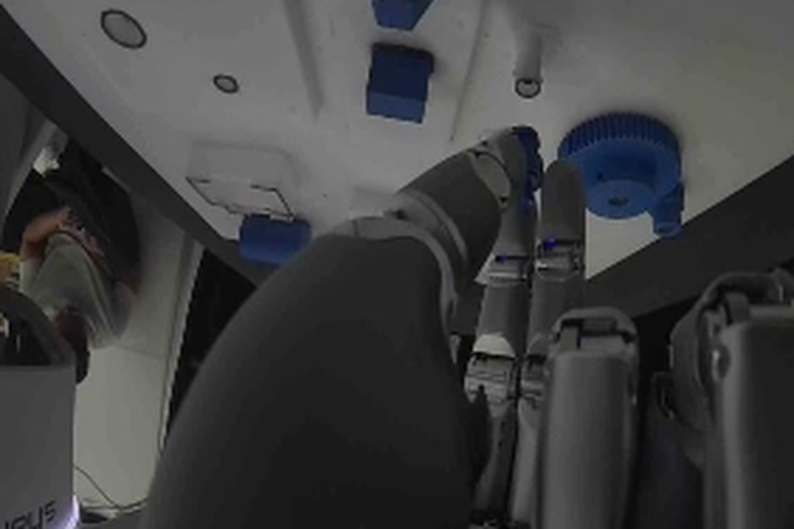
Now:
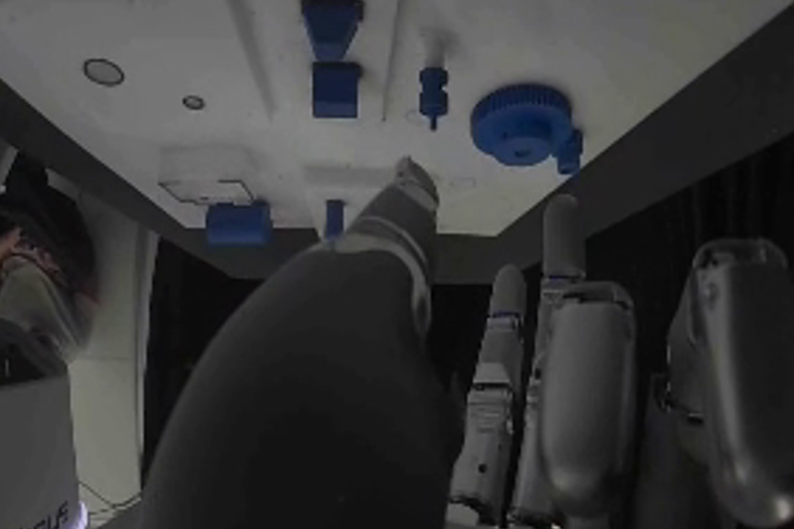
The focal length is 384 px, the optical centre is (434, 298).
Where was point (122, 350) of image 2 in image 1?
[156, 346]
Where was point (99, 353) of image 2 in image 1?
[132, 344]
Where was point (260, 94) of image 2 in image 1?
[305, 81]
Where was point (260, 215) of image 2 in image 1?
[299, 235]
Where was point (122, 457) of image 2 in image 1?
[141, 452]
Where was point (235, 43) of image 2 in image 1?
[276, 3]
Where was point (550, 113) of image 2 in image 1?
[658, 155]
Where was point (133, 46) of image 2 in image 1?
out of view
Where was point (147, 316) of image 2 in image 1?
[184, 319]
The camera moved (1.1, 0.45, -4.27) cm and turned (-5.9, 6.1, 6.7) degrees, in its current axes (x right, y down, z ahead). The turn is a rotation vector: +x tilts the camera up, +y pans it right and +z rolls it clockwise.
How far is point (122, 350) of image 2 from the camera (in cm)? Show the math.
Same point in image 1: (156, 346)
Lens distortion: too large to triangulate
Depth by eye ≈ 123.2 cm
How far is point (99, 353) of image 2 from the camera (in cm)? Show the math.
Same point in image 1: (132, 344)
Lens distortion: too large to triangulate
Depth by eye ≈ 119.6 cm
